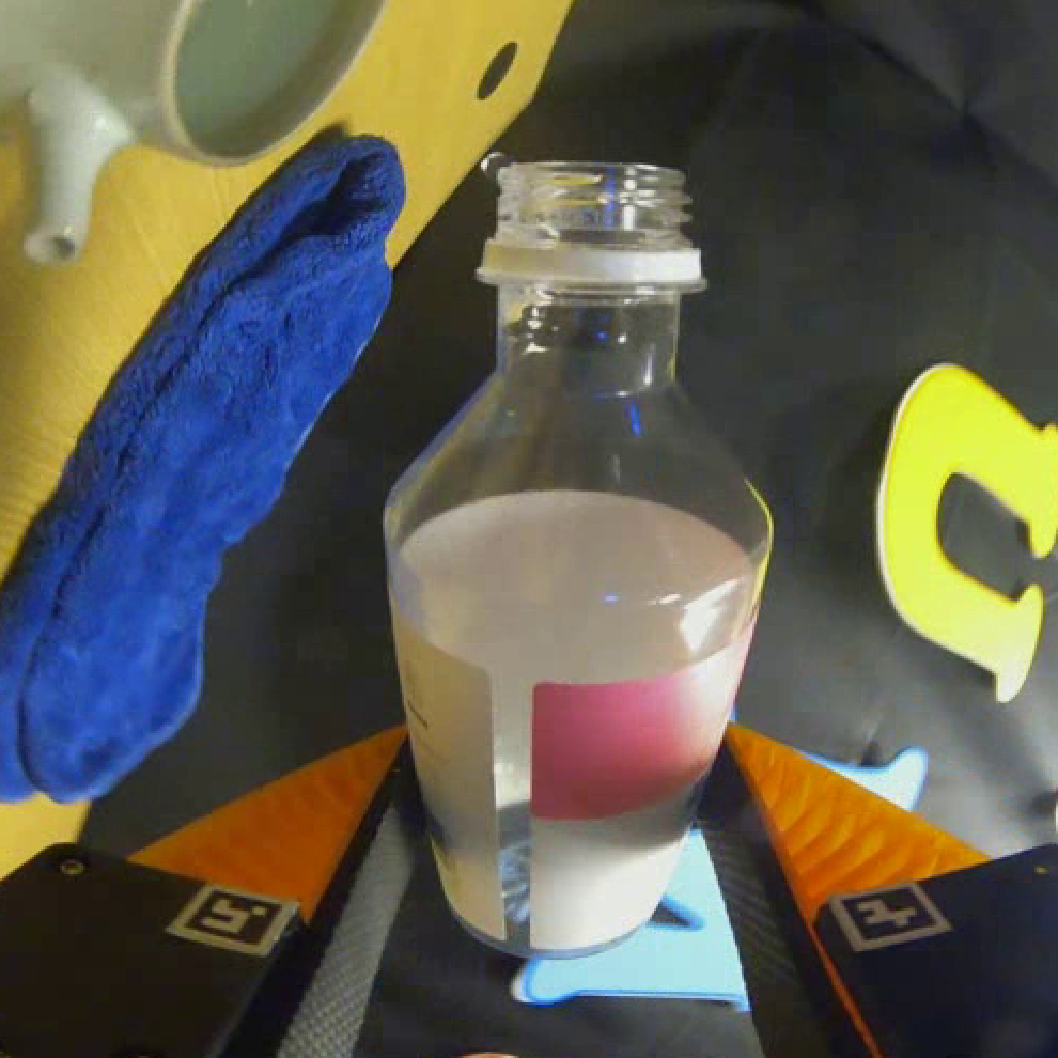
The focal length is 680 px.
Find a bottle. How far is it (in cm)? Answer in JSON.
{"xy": [578, 520], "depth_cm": 8.1}
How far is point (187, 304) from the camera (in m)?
0.215
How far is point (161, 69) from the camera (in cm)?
6.4
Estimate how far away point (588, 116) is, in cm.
52.9
